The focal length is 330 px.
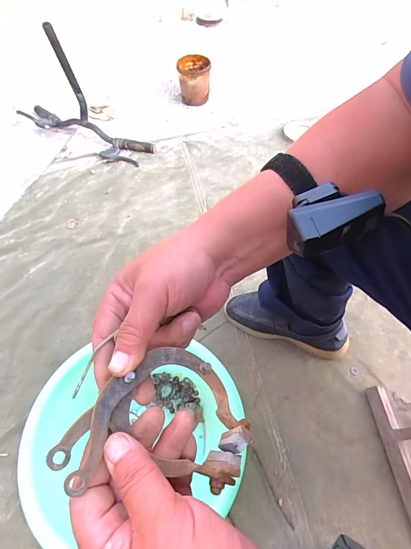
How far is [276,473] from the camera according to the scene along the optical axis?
1.971 ft

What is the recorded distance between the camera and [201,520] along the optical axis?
0.171 m

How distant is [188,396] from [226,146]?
78.1cm

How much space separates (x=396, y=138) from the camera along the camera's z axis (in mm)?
248

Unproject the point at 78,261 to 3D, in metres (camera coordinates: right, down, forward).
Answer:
(-0.330, -0.033, 0.855)

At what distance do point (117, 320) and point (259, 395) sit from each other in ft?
1.662

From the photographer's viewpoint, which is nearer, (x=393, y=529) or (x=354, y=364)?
(x=393, y=529)

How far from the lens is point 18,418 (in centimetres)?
66.0

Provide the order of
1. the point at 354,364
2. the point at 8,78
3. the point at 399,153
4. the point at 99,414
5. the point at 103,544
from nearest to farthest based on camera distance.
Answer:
the point at 103,544 < the point at 99,414 < the point at 399,153 < the point at 354,364 < the point at 8,78

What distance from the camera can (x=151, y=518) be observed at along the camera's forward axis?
167 mm

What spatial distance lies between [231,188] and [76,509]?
2.950 ft

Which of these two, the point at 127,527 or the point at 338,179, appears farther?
the point at 338,179

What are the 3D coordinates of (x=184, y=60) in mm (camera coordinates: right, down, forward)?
(-71, -731, 1130)

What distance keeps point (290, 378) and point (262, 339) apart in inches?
3.87

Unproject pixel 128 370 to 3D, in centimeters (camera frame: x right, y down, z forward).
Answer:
(-5.2, 6.4, 22.2)

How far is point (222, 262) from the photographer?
261mm

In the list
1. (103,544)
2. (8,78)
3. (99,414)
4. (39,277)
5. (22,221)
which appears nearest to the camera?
(103,544)

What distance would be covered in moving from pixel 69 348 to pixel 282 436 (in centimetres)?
48.3

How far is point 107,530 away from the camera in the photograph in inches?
6.99

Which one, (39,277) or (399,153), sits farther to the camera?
(39,277)

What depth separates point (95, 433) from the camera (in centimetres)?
20.6

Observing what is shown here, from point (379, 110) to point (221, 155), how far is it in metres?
0.845

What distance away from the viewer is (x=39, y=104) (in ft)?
3.780
